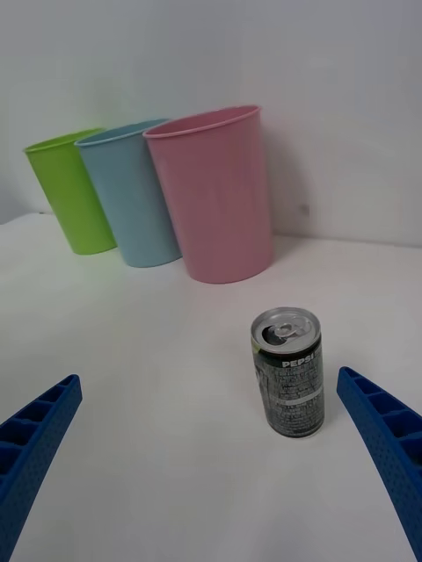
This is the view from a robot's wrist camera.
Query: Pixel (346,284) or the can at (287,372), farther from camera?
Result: Pixel (346,284).
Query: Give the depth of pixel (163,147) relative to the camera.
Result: ~42.7 cm.
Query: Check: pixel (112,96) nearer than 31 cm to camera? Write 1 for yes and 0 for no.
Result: 0
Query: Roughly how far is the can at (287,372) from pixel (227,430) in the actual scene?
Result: ~10.1 cm.
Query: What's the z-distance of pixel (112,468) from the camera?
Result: ~30.2 cm.
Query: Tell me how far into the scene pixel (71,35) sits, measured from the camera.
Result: ~64.4 cm.
